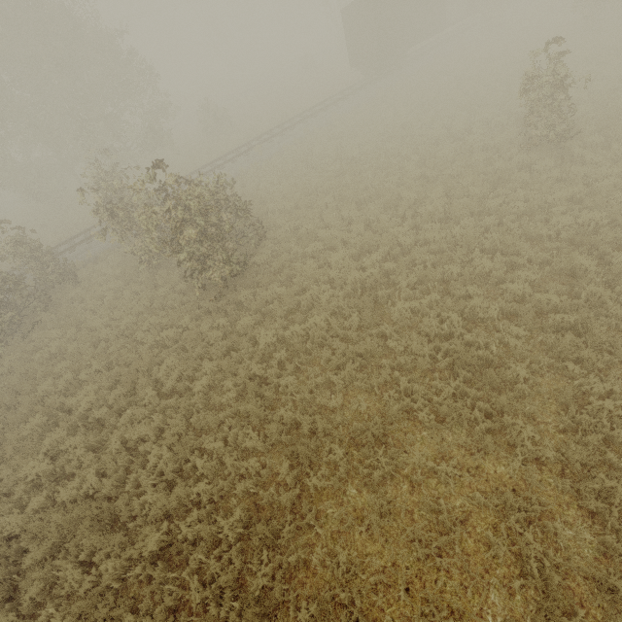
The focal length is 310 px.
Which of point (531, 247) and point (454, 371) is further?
point (531, 247)

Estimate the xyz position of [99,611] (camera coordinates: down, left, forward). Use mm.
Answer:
(5769, 4054, 5965)

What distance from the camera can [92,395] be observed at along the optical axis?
9.62m

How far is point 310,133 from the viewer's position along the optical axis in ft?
71.3

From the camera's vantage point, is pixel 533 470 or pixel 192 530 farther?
pixel 192 530

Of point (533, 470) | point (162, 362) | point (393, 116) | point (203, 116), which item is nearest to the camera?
point (533, 470)

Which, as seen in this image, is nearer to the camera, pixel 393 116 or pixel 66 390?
pixel 66 390

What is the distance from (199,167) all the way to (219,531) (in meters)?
22.3

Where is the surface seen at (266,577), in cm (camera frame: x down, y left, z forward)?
(469, 78, 547)

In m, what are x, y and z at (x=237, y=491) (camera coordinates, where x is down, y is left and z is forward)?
(3.80, 1.55, 6.56)

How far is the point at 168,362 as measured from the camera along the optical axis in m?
9.55

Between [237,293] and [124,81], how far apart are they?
22.4 m

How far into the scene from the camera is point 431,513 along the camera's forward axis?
5.68 metres

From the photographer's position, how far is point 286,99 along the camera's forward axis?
103ft

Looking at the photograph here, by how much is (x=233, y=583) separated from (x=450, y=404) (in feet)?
17.6

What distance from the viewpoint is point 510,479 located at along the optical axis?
569 centimetres

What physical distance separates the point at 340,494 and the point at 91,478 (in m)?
6.43

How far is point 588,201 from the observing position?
9.54 m

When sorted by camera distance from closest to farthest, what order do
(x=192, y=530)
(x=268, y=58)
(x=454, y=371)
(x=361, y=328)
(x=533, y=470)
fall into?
(x=533, y=470) < (x=192, y=530) < (x=454, y=371) < (x=361, y=328) < (x=268, y=58)

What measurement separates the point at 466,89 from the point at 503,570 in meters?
23.5

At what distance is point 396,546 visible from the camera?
5.50 meters

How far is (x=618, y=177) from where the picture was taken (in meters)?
10.1
